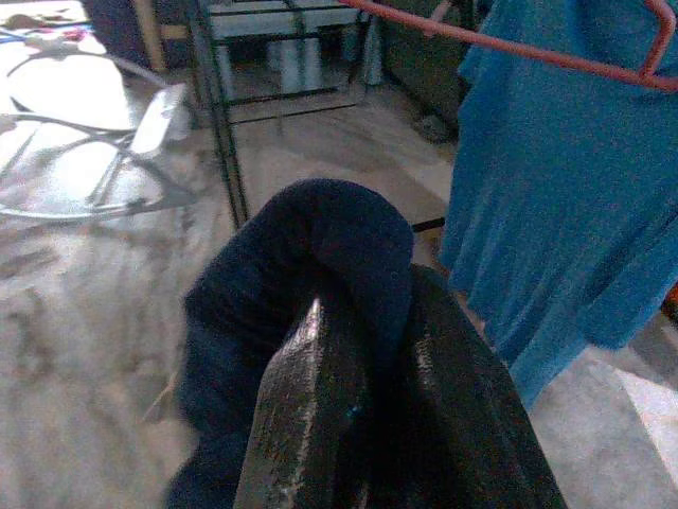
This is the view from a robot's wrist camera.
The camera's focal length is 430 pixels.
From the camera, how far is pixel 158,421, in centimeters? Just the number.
76.0
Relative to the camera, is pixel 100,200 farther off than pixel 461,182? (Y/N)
Y.
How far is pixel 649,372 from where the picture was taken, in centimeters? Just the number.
89.1
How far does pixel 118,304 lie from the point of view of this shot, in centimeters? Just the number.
91.8
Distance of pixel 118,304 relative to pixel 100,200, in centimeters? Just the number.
35.6
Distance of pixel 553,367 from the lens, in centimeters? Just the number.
61.7
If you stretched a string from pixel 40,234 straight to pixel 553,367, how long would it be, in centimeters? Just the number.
114.0
